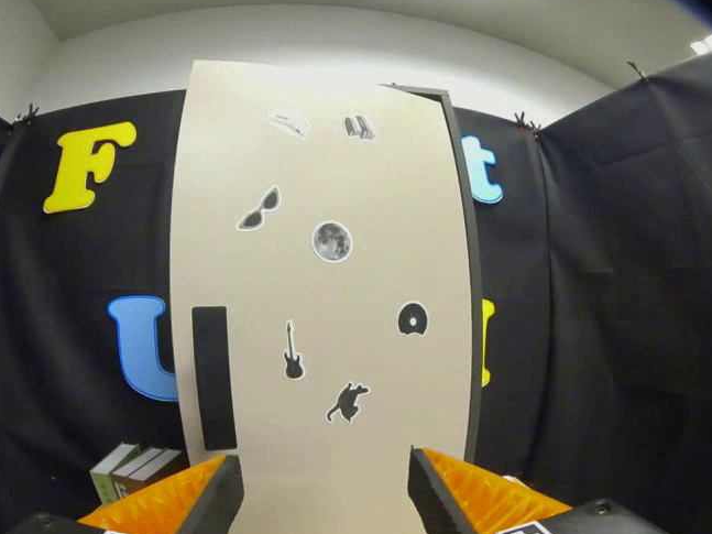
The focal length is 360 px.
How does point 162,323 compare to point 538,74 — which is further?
point 538,74

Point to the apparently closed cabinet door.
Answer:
(325, 338)

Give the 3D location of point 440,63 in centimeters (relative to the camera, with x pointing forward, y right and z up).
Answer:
(113.6, 33.7, 89.3)

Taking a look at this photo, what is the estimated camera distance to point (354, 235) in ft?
1.15

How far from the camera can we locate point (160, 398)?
2.112ft

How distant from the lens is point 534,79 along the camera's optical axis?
4.129 ft

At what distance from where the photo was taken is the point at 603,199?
907mm

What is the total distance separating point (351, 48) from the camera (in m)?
1.05

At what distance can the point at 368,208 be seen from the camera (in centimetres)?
36.1

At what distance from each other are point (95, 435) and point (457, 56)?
6.012ft

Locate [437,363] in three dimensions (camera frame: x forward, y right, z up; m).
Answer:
(0.358, 0.087, -0.114)

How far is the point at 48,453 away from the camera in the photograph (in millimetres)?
514

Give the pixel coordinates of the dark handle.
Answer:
(212, 378)

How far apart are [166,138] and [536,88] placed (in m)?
1.44

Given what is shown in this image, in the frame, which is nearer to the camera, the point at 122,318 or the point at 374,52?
the point at 122,318

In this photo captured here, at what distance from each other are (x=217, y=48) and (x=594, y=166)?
1.28 m

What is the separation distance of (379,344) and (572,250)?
0.96 metres

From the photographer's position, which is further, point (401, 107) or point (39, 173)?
point (39, 173)

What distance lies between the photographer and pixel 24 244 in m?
0.62
